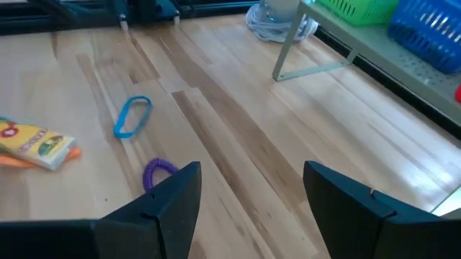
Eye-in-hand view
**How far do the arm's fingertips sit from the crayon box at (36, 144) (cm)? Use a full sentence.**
The crayon box at (36, 144) is located 25.9 centimetres from the end effector's fingertips.

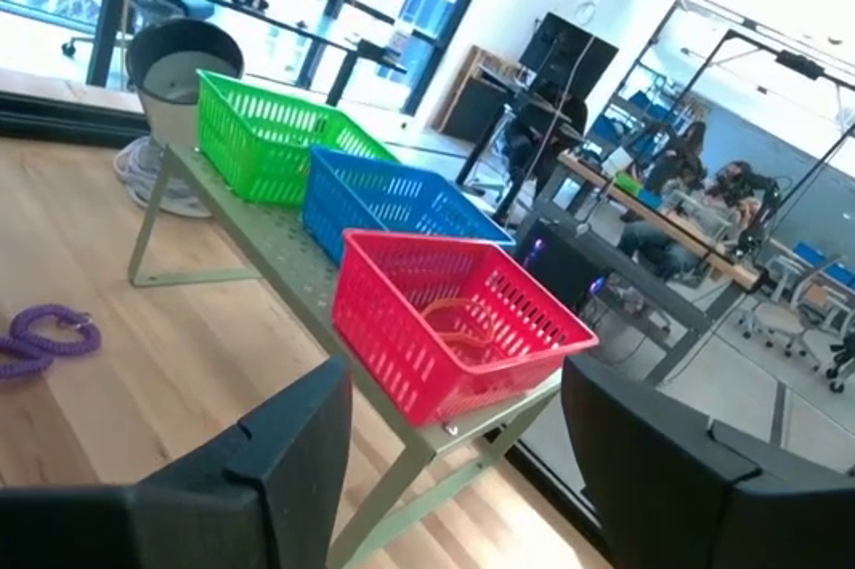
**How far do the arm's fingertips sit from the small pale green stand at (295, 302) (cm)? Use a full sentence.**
The small pale green stand at (295, 302) is located 23.7 centimetres from the end effector's fingertips.

